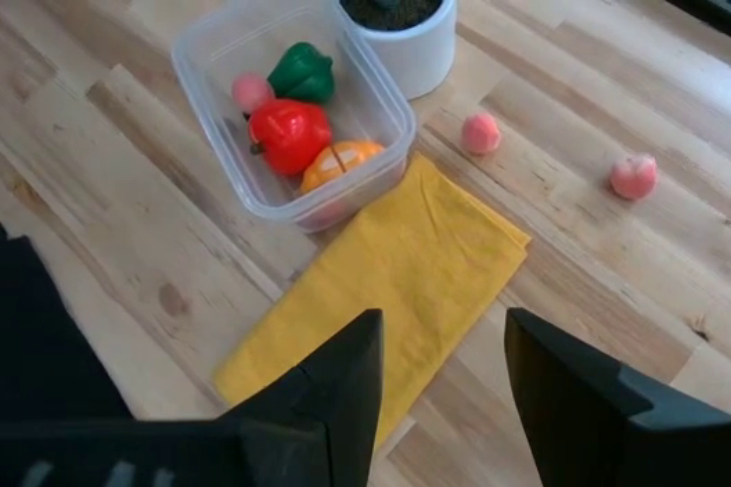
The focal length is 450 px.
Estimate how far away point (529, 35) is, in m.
0.396
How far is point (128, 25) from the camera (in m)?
0.436
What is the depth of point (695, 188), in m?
0.346
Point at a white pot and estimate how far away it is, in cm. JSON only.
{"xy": [416, 49], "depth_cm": 33.2}
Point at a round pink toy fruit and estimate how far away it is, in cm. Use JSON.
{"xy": [479, 133], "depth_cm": 35.1}
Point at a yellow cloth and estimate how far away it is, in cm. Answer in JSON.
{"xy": [421, 260], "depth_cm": 33.8}
